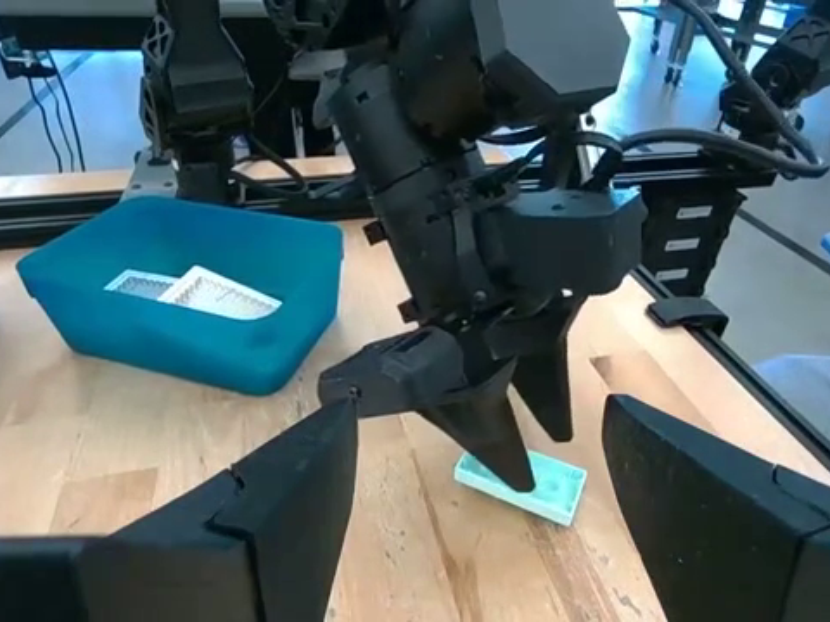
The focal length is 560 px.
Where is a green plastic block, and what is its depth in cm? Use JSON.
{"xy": [552, 500], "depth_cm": 28.4}
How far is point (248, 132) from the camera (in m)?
0.524
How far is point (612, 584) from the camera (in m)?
0.261
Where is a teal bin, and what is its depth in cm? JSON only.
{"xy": [156, 234], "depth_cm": 44.7}
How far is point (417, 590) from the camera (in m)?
0.257
